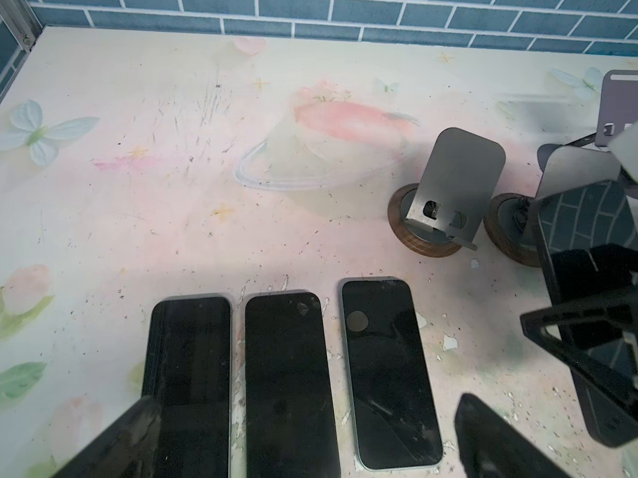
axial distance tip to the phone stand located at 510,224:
25.6 cm.
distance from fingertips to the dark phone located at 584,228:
21.3 cm.
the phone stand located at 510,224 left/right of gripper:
Right.
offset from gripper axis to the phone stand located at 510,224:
24.6 cm to the right; 6.1 cm down.
